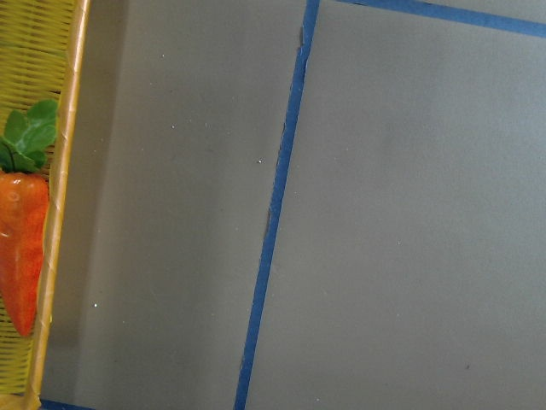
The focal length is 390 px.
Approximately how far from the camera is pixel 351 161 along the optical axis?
33.0 cm

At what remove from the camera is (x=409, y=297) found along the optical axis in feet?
1.128

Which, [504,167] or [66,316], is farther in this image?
[66,316]

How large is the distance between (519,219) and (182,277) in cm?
29.2

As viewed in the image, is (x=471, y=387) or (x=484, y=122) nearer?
(x=484, y=122)

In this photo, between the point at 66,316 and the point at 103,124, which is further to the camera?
the point at 66,316

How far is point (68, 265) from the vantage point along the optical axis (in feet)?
1.136

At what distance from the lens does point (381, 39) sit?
0.316 metres

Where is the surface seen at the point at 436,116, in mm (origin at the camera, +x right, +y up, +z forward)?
(133, 71, 323)

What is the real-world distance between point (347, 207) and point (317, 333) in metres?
0.116

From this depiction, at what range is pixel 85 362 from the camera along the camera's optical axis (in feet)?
1.176

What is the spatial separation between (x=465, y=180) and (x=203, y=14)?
10.01 inches

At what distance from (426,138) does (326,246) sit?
12.2 cm

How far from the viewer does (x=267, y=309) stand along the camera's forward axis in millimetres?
349

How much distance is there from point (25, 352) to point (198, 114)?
25.0 centimetres

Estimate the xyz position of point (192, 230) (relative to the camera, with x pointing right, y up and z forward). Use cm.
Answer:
(-7.1, -2.3, 34.1)

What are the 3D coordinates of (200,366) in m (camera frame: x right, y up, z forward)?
(-0.066, -0.147, 0.357)

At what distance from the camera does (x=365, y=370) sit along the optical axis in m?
0.353

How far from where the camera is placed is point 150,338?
1.163 ft

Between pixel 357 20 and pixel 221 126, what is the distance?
0.138 metres

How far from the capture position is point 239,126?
32.8cm
